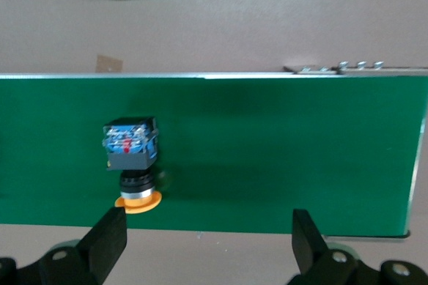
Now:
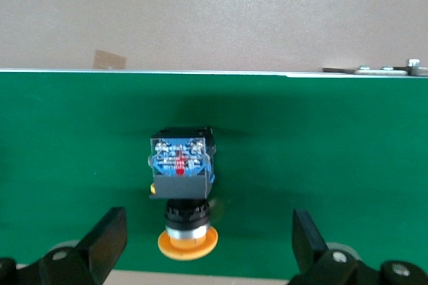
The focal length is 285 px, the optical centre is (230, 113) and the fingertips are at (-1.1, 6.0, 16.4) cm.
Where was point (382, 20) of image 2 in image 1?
[330, 26]
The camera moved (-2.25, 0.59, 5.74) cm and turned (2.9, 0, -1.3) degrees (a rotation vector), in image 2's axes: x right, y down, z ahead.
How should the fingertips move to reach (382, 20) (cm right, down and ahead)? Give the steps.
Match in image 1: (330, 26)
Lens distortion: small
Corrected for the turn = (330, 26) rotated by (-2.9, 0, 1.3) degrees = (330, 44)
Shift in x = 330 − 382 = -52 px
Pixels from centre = 330 − 230 = 100 px
Depth = (focal length × move right − pixels from centre × move ahead) ÷ shift = (285 × (-2.25) − 100 × 5.74) ÷ (-52) = (-641.25 − 574) ÷ (-52) = -1215.25 ÷ (-52) = 23.4 cm
Right of the camera ≈ 12.6 cm
Down from the camera ≈ -7.7 cm
Offset = (right, down, depth) − fingertips = (12.6, -7.7, 23.4) − (-1.1, 6.0, 16.4) = (13.7, -13.7, 7.0) cm
Between the fingers? no
